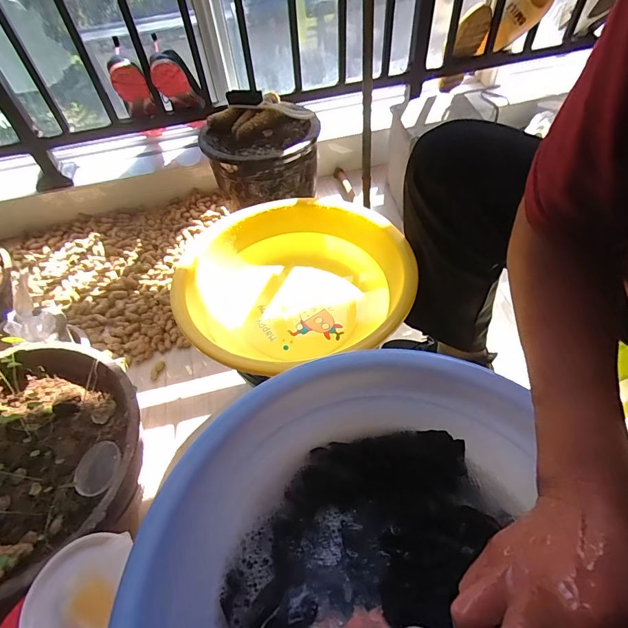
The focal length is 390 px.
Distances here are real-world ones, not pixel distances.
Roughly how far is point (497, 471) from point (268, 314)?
1.245 feet

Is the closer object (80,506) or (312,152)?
(80,506)

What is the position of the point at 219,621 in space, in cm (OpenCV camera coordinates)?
(-8.8, 28.5, 35.9)

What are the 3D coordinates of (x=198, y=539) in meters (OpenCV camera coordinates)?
(-0.106, 0.208, 0.357)

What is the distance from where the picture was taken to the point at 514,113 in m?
1.247

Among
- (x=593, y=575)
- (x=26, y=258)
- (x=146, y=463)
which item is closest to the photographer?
(x=593, y=575)

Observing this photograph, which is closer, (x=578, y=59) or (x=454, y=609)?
(x=454, y=609)

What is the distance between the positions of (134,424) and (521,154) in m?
0.599

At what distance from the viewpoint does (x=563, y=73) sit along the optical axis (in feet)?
4.227

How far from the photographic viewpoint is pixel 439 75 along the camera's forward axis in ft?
3.802

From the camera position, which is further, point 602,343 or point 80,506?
point 80,506

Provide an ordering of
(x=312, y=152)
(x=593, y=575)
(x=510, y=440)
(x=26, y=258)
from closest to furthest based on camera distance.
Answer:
1. (x=593, y=575)
2. (x=510, y=440)
3. (x=312, y=152)
4. (x=26, y=258)

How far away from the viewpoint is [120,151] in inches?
45.87

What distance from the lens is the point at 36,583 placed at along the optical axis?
0.425 metres

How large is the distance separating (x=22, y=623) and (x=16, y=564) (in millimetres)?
84

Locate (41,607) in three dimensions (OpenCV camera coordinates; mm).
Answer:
(-287, 310, 407)

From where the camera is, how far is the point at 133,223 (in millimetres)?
1149

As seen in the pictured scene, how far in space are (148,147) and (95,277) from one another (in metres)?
0.443

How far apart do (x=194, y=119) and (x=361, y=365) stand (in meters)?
0.993

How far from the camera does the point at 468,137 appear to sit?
1.344ft

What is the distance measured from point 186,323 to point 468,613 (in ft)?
1.361

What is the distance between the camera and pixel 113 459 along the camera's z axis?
54.0cm

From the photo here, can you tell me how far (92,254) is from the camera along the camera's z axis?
1.064m
